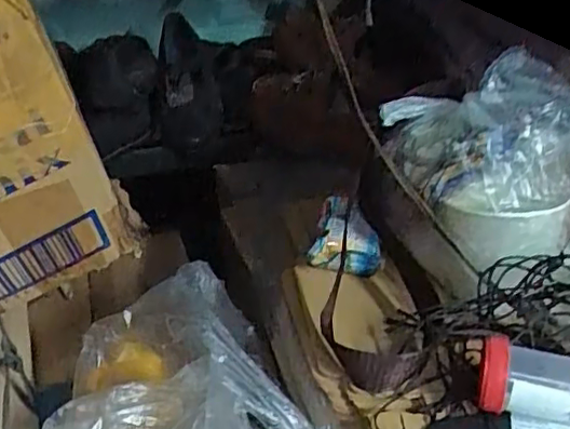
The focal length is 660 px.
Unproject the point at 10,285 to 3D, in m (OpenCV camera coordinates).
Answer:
(-0.177, 0.046, 0.420)

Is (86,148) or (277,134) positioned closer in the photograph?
(86,148)

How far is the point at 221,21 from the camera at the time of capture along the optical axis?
976 millimetres

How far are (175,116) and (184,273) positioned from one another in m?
0.377

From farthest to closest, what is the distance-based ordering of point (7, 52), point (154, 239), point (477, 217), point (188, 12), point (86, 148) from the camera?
1. point (188, 12)
2. point (154, 239)
3. point (477, 217)
4. point (86, 148)
5. point (7, 52)

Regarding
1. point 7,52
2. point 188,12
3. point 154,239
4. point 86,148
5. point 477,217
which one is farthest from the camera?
point 188,12

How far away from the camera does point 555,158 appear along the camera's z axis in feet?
1.490

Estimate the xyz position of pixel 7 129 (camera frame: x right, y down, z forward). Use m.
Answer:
(-0.149, -0.046, 0.349)

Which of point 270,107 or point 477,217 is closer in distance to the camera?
point 477,217

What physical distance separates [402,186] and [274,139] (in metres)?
0.345

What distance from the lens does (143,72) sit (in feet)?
2.727

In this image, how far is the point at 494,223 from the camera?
440 millimetres

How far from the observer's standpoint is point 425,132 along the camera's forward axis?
1.503 feet

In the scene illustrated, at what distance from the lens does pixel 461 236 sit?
45.6 cm

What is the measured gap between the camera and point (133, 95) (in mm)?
759

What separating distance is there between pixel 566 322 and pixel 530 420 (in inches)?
2.69

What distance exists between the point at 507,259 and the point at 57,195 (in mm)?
289

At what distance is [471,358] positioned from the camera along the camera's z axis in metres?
0.432

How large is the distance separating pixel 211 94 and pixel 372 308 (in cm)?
48.7

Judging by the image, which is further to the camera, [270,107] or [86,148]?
[270,107]

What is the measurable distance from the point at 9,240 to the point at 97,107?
1.217 feet

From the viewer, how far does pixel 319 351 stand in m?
0.443

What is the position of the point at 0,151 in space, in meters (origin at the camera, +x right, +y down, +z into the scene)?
(-0.156, -0.034, 0.356)
